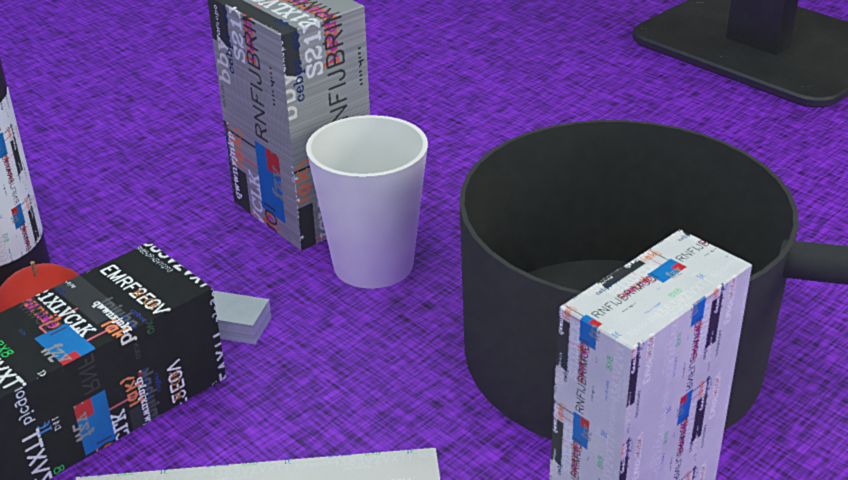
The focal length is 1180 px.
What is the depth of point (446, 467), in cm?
68.5
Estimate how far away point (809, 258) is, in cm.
65.6
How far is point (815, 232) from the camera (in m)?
0.876
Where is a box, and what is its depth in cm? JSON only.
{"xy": [285, 99], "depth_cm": 79.9}
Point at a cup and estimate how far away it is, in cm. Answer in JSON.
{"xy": [369, 203], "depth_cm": 77.8}
